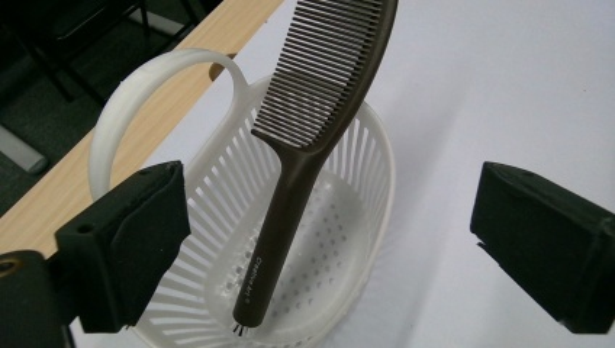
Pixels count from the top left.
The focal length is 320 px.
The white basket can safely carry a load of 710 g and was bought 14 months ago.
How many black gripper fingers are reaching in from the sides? There are two black gripper fingers, one on each side.
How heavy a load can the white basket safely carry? 710 g.
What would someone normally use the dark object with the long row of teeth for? Combing hair.
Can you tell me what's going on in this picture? A dark comb rests in a white plastic basket with slatted sides and a handle. The basket sits on a white surface with a wooden edge, and black gripper fingers show on the left and right.
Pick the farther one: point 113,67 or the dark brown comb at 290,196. point 113,67
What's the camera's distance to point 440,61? around 289 mm
